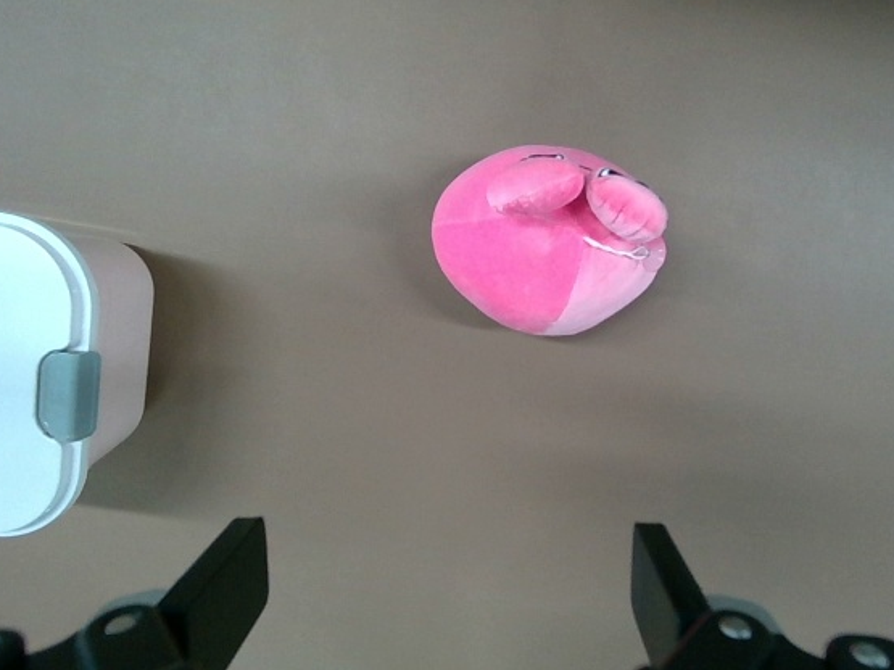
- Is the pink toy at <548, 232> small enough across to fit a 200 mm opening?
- Yes.
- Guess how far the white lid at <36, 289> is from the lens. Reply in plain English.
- The white lid at <36, 289> is at a depth of 42 cm.
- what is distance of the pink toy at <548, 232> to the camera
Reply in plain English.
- The pink toy at <548, 232> is at a depth of 43 cm.
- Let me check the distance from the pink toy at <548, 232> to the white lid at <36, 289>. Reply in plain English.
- Straight-line distance, the pink toy at <548, 232> to the white lid at <36, 289>: 35 cm.
